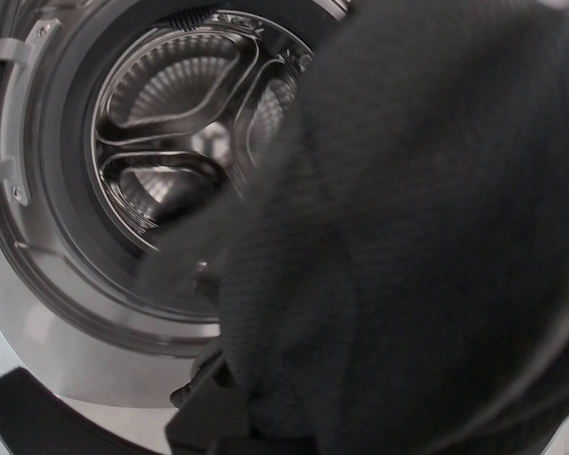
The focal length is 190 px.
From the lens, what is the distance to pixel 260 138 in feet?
1.336

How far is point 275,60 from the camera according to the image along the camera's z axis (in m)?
0.338

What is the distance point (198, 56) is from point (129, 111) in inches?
7.12

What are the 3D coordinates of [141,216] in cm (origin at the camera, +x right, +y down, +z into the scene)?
(-31.4, -2.2, 35.0)

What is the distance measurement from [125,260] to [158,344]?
10.8 centimetres

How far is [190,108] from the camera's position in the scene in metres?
0.304

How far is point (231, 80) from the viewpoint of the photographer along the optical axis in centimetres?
31.3

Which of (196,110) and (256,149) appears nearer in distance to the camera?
(196,110)

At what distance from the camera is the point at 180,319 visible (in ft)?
0.548

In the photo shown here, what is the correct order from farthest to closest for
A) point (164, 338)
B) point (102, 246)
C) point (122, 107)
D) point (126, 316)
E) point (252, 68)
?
point (252, 68), point (122, 107), point (164, 338), point (126, 316), point (102, 246)

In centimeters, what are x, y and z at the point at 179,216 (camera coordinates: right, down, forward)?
(-24.2, -2.5, 39.9)

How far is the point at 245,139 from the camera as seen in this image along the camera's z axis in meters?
0.378

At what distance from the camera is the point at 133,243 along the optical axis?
0.546ft

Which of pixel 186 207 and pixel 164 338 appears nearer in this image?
pixel 164 338

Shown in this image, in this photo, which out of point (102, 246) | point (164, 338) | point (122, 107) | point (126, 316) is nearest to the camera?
point (102, 246)

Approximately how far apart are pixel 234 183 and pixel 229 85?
21.5 centimetres

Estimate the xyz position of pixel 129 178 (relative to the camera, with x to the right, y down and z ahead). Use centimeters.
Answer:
(-32.6, -10.0, 31.6)

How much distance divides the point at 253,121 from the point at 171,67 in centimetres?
21.4

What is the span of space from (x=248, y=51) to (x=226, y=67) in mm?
64

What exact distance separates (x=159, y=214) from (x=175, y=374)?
324mm

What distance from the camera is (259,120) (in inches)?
15.08

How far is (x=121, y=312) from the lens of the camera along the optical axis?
139 mm

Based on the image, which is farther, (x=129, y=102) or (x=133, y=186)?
(x=133, y=186)
